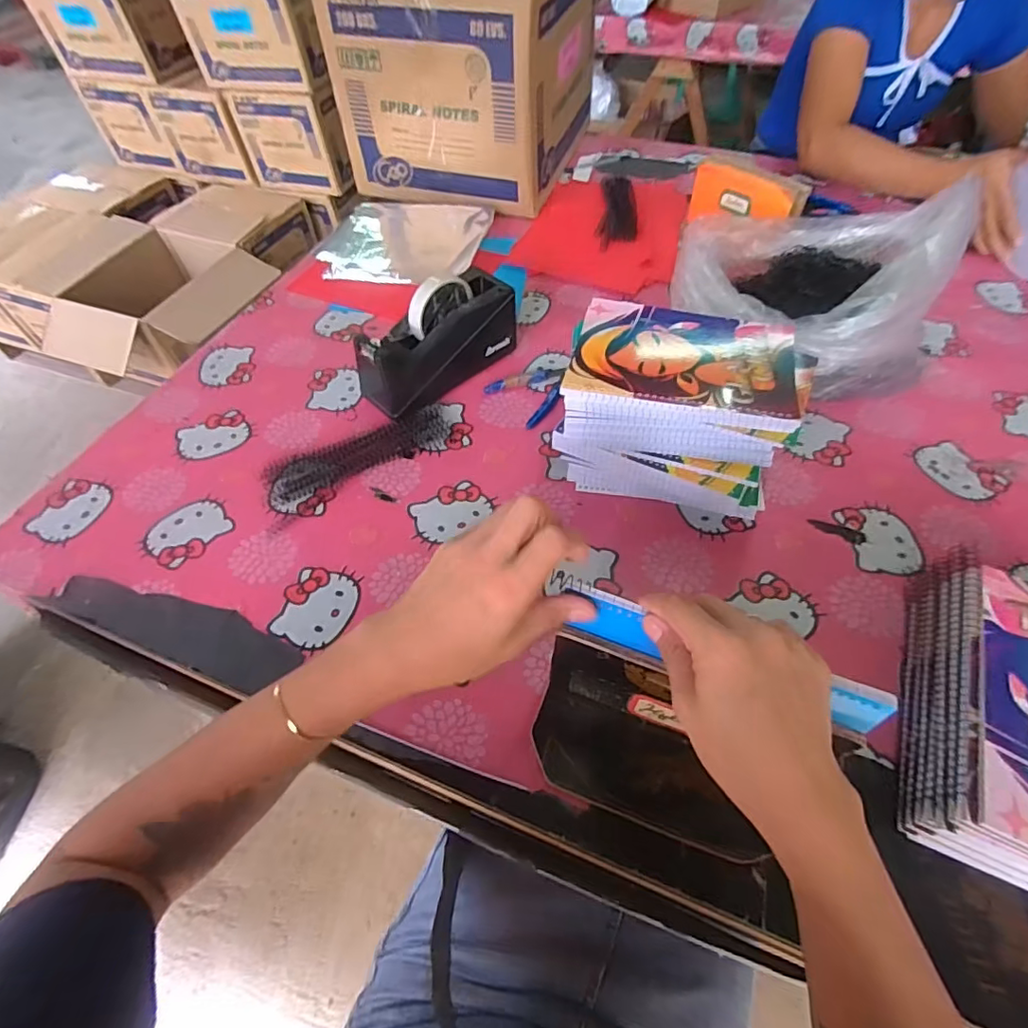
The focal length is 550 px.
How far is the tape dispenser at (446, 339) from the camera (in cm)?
66.4
